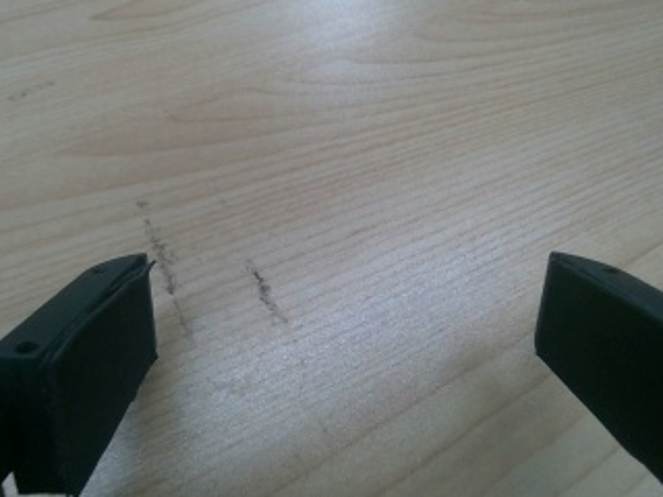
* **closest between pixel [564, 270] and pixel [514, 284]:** pixel [564, 270]
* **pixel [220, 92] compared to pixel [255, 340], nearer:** pixel [255, 340]
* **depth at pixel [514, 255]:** 5 in
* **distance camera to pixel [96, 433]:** 3 in
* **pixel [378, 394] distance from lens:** 4 in
